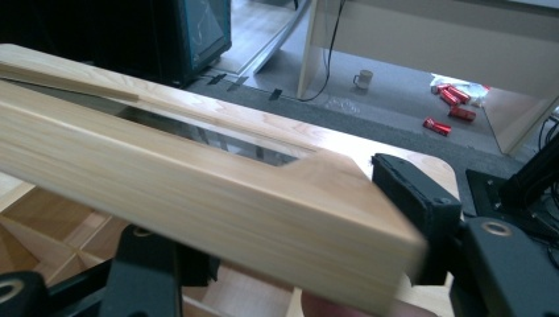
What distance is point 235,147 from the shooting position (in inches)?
10.91

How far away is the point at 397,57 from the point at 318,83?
569mm

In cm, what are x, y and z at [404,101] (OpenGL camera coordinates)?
(81.0, 37.0, -185.0)

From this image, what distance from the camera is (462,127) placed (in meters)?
1.688

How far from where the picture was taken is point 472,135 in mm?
1639

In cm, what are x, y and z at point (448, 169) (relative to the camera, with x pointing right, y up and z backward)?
(22.8, -1.5, -38.3)

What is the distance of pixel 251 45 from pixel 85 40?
114.0cm

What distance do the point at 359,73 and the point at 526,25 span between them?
971 mm

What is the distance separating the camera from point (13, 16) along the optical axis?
121.5 centimetres

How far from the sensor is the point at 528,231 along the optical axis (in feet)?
3.742

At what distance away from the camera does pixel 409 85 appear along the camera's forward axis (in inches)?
78.53

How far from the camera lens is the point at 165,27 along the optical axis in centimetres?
141.3

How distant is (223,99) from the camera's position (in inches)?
65.21

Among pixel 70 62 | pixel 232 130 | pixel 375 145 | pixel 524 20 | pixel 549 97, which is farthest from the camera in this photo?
pixel 549 97

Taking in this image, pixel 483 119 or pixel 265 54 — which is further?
pixel 265 54

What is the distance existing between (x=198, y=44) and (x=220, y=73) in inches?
9.90

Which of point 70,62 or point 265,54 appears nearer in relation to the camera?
point 70,62

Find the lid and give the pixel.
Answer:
[198,192]
